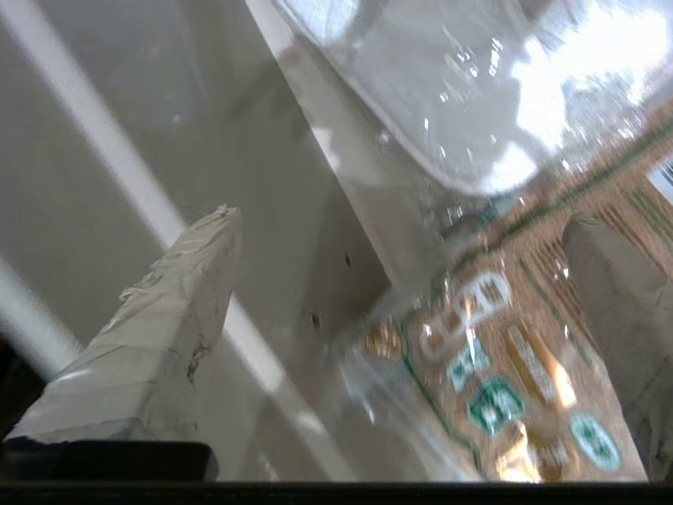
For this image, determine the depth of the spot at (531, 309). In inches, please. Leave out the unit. 10.1
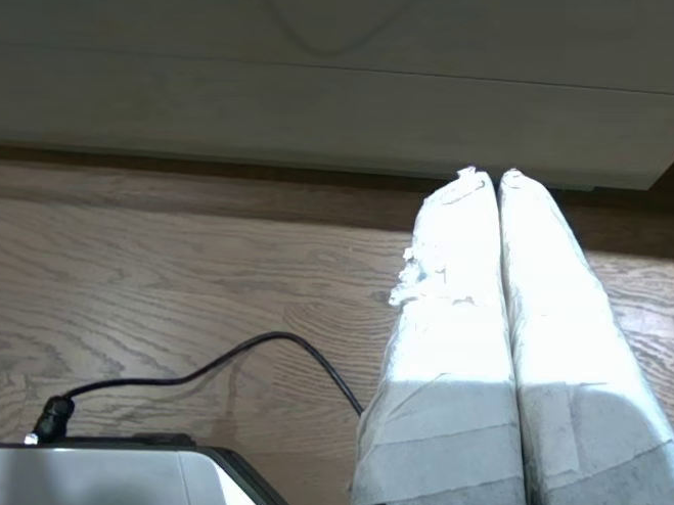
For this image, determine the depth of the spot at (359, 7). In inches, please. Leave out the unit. 19.4
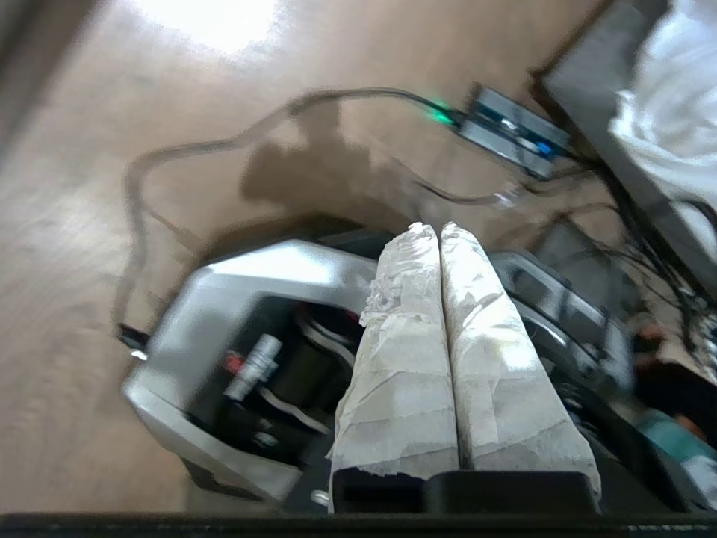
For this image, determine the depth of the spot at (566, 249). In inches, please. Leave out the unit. 44.2
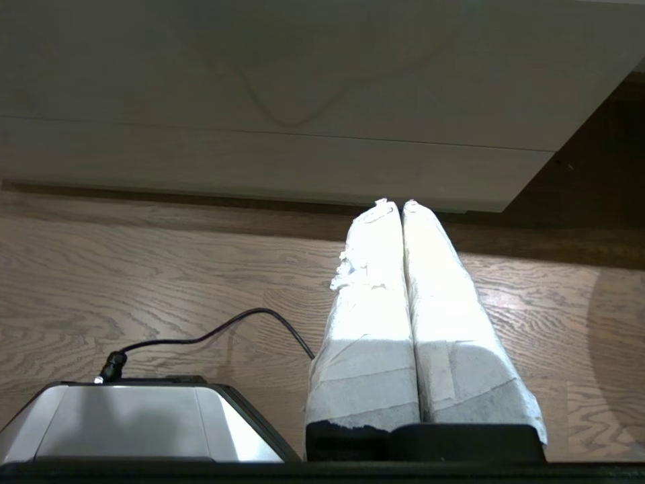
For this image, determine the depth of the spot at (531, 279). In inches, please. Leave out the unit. 33.1
